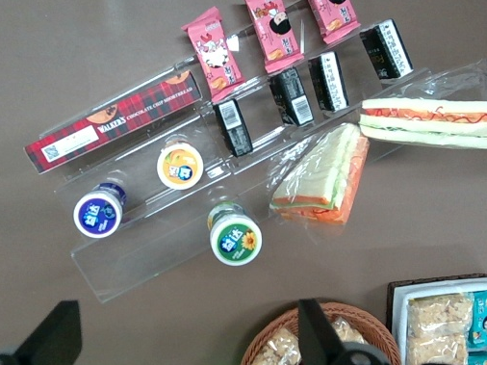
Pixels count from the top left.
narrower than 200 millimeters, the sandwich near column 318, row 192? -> Yes
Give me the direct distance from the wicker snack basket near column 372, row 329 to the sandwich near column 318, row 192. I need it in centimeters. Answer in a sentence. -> Going straight from the wicker snack basket near column 372, row 329 to the sandwich near column 318, row 192 covers 39.8 centimeters.
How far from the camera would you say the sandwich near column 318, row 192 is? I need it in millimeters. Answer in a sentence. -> The sandwich near column 318, row 192 is at a depth of 384 millimeters.
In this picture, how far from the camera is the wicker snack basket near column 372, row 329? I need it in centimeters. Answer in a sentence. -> The distance from the camera to the wicker snack basket near column 372, row 329 is 64.2 centimeters.
